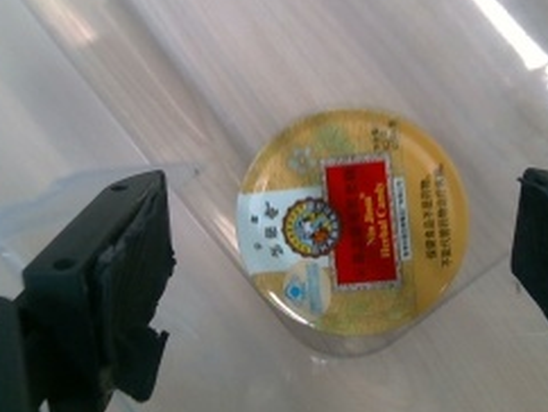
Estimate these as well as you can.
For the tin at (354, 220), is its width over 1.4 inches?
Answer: yes
